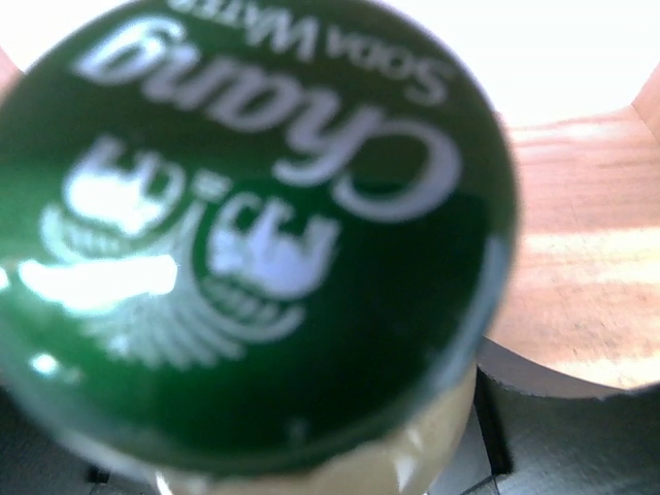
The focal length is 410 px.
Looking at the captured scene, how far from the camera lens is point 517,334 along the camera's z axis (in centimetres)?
18.2

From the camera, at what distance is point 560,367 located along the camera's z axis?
0.173m

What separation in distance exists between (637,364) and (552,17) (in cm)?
18.1

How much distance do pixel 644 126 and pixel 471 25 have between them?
0.421 feet

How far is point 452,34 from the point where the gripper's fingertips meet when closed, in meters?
0.173

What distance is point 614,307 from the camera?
185mm

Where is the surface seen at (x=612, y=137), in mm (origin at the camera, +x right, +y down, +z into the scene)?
(173, -68, 243)

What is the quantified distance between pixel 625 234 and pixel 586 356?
74mm

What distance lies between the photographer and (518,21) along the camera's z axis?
217mm

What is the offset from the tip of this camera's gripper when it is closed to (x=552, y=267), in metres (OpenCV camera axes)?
(0.117, -0.009, 0.049)

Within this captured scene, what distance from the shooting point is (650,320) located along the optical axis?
0.180 m

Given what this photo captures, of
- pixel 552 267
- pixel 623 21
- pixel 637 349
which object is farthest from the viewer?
pixel 623 21

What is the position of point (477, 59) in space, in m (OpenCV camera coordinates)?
(0.087, -0.112, 0.234)

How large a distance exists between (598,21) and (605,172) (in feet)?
0.271

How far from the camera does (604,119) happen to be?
252 millimetres

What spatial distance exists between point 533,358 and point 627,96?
0.195 m

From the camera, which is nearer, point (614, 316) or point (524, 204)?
point (614, 316)

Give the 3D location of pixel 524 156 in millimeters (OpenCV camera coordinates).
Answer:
(117, -56, 238)

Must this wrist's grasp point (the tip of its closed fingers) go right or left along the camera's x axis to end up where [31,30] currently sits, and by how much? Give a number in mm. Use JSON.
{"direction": "left", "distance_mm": 157}

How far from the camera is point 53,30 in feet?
0.720

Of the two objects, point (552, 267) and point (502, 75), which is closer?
point (552, 267)

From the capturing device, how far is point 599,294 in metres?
0.189

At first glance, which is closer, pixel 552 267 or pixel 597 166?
pixel 552 267

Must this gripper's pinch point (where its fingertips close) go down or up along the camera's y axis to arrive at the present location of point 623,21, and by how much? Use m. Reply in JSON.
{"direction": "up", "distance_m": 0.144}

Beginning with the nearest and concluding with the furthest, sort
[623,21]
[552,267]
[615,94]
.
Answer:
[552,267] → [623,21] → [615,94]

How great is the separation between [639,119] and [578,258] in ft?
0.399

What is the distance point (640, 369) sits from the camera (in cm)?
16.9
